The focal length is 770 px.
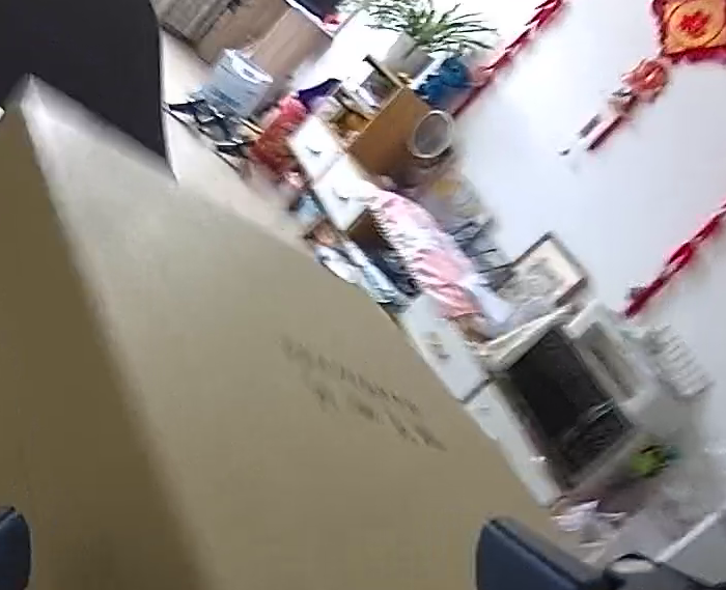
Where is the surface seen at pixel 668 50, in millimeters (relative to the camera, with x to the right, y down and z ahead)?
(1204, -949, 2740)

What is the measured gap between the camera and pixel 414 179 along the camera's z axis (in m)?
3.366

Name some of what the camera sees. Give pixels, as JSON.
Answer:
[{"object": "tan cardboard box", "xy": [207, 374]}]

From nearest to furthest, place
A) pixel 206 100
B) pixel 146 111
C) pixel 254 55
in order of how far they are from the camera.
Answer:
pixel 146 111 < pixel 206 100 < pixel 254 55

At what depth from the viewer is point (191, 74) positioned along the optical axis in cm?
406.7

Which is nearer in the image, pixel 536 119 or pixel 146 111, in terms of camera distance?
pixel 146 111

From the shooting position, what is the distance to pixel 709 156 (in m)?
2.492

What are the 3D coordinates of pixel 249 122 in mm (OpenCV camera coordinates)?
(-562, -878, 3832)

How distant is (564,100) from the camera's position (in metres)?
2.990

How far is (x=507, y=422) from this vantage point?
7.574 ft

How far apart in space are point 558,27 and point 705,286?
1.395 metres

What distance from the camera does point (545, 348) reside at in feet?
7.539

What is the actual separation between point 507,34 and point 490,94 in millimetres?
322

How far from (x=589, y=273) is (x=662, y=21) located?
1098 millimetres

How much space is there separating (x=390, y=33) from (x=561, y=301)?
155.9 cm

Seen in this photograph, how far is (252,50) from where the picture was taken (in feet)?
13.586

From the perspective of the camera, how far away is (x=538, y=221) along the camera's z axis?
287.7 cm

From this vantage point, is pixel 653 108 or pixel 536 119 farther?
pixel 536 119
